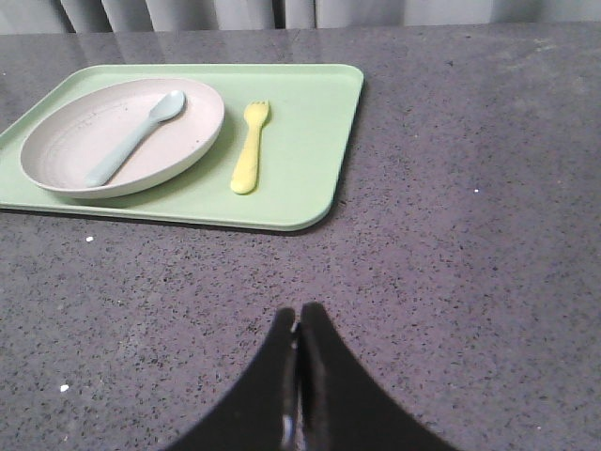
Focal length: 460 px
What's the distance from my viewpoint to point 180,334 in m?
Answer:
roughly 0.304 meters
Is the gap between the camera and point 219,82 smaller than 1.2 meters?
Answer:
yes
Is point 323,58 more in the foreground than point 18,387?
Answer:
no
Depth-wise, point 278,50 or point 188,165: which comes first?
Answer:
point 188,165
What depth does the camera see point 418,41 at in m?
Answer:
roughly 0.581 meters
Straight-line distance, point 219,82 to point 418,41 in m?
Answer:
roughly 0.253 meters
